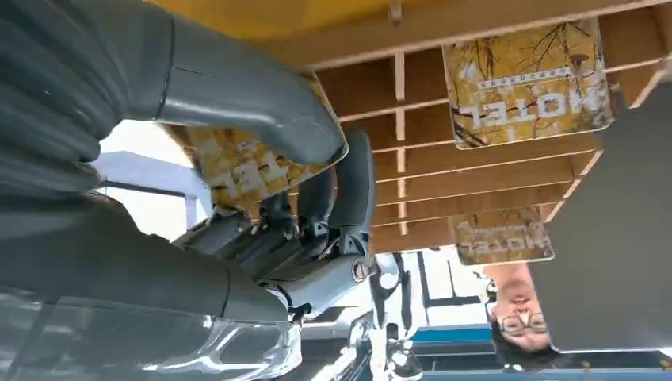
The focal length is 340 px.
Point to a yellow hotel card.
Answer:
[238, 167]

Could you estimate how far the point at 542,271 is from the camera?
0.922 ft
